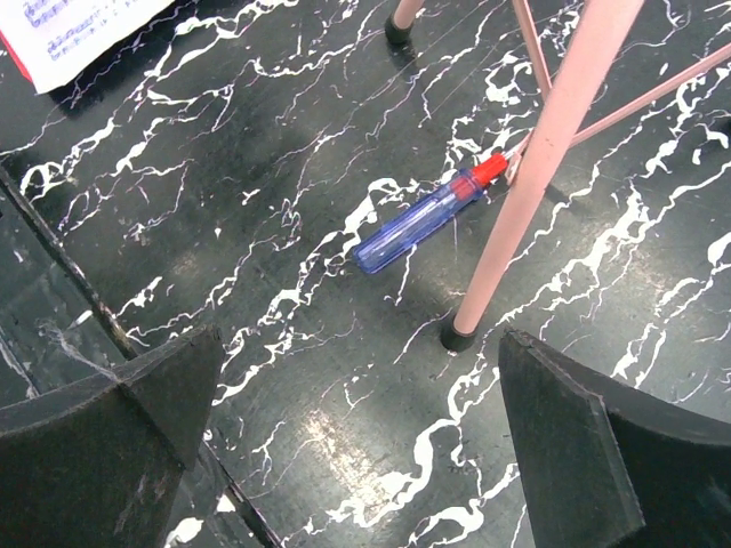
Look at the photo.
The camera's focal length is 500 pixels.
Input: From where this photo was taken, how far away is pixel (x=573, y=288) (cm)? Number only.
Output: 32.1
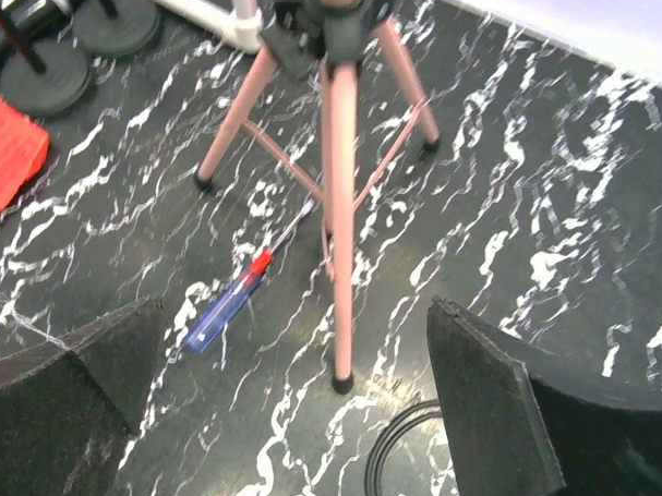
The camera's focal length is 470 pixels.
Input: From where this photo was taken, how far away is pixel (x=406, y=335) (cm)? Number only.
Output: 46.6
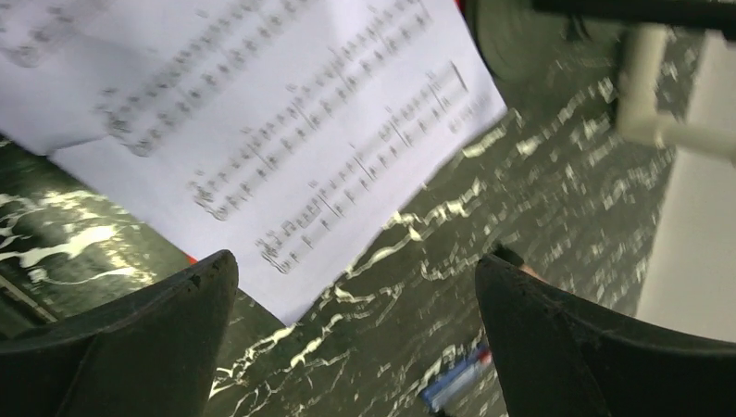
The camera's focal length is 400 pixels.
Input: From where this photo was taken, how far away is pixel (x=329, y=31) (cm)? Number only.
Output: 21.0
